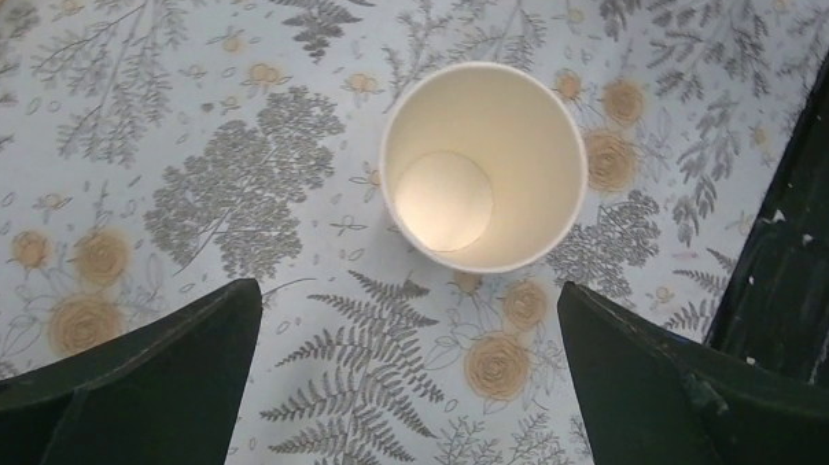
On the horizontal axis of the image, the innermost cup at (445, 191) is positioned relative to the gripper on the right.
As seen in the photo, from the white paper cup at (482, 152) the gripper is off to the left.
